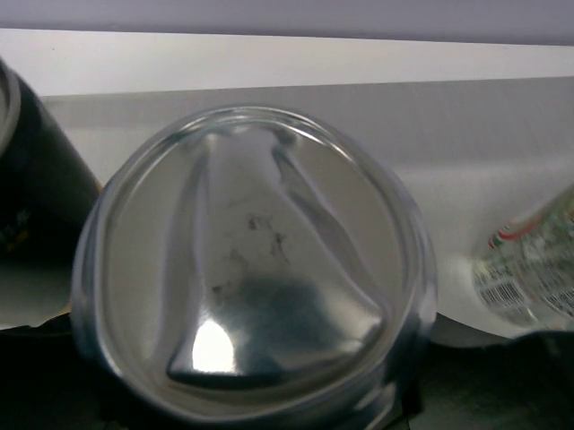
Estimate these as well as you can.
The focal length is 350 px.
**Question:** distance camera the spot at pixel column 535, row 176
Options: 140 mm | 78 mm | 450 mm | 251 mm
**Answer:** 251 mm

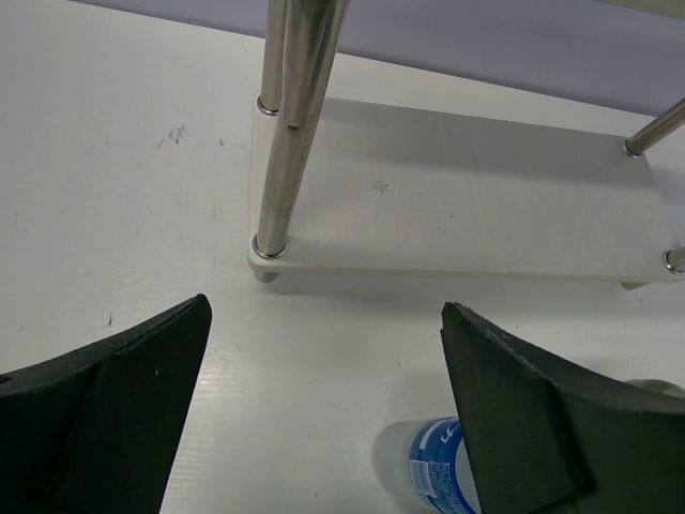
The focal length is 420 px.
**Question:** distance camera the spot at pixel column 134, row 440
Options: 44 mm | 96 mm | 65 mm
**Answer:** 96 mm

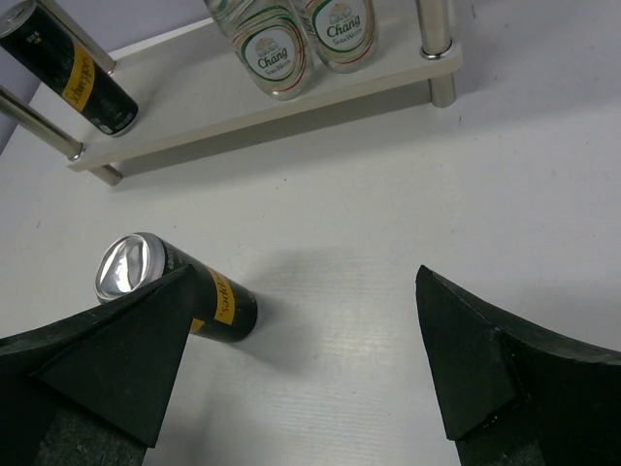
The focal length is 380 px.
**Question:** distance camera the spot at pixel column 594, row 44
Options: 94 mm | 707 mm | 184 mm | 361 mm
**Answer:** 361 mm

